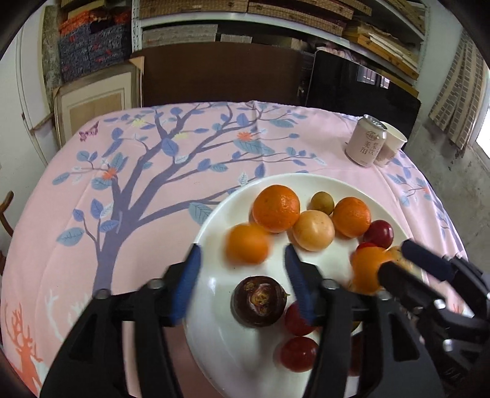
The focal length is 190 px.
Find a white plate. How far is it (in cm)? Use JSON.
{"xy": [233, 354], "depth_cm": 10.7}
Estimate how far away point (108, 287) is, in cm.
13.4
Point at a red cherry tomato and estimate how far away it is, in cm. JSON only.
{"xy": [296, 325], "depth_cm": 10.8}
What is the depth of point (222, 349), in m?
0.10
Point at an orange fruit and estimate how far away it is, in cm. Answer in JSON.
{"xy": [276, 206], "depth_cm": 16.3}
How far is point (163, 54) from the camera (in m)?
0.66
